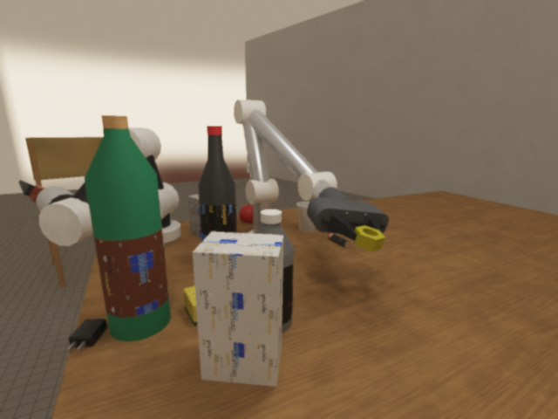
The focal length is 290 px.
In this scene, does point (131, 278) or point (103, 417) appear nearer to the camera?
point (103, 417)

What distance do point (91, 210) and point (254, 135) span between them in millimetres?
424

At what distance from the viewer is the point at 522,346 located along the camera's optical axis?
0.425m

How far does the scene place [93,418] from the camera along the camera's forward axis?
312 millimetres

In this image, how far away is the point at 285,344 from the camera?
42.2 centimetres

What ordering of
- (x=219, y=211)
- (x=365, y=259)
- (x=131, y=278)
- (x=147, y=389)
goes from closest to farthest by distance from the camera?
1. (x=147, y=389)
2. (x=131, y=278)
3. (x=219, y=211)
4. (x=365, y=259)

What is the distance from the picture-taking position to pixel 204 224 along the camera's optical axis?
595 millimetres

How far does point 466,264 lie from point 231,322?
0.597 meters

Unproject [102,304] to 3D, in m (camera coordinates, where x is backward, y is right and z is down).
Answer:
(-0.511, -0.306, 0.164)

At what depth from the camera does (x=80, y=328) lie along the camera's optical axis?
1.385 feet

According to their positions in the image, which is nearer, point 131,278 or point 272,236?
point 272,236

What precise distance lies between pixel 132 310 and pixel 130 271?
0.196ft

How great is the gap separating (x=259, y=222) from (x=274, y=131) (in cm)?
22.2

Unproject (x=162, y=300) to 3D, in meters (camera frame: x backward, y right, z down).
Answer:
(-0.442, -0.175, 0.137)

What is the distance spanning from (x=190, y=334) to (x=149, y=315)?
6.6cm

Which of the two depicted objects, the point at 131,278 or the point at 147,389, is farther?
the point at 131,278

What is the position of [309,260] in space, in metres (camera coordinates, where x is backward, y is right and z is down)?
(-0.690, 0.073, 0.120)

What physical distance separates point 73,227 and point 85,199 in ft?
0.225

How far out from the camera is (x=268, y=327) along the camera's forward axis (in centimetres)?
33.1

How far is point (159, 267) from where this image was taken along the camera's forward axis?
42.7cm

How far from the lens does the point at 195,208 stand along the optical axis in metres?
0.805

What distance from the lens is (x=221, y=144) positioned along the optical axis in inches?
22.64

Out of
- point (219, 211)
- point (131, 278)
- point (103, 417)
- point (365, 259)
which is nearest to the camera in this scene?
point (103, 417)
